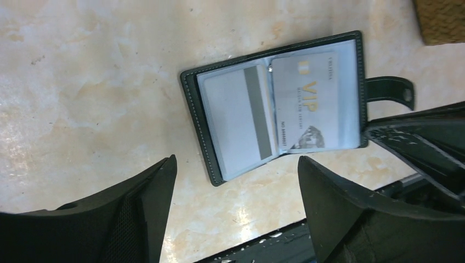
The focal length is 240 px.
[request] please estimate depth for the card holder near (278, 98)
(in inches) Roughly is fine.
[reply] The camera is 8 inches from the card holder near (278, 98).
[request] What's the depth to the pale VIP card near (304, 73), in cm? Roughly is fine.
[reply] I'd say 20 centimeters.
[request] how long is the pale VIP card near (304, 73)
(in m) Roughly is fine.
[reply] 0.09 meters, roughly.
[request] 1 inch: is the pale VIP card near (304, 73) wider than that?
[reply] yep
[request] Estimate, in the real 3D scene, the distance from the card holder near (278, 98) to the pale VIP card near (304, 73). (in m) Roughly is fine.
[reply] Close to 0.03 meters.
